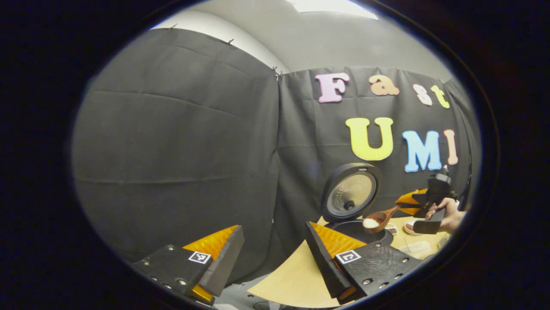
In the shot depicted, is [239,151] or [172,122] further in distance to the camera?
[239,151]

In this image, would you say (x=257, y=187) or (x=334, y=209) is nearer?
(x=334, y=209)

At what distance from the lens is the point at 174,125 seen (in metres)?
0.481

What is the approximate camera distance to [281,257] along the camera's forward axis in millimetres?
1029

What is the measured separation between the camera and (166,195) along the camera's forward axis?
0.433 metres

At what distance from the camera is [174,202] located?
46.0cm

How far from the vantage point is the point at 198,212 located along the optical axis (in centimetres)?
55.0

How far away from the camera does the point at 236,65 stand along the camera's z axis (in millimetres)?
790

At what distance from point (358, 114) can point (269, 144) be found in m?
0.727

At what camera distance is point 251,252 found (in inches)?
30.22

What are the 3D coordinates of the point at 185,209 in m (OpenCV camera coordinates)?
(-0.419, 0.279, 0.501)

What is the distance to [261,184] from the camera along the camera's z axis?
0.935m

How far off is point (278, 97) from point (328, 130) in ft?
1.920

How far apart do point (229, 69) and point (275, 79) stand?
23.73 inches

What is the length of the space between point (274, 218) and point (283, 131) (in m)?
0.827

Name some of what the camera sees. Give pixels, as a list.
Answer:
- wooden spoon [378, 219]
- rice cooker [359, 230]

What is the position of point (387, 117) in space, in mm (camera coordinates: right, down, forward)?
(818, -324, 712)

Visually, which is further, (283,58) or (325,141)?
(283,58)
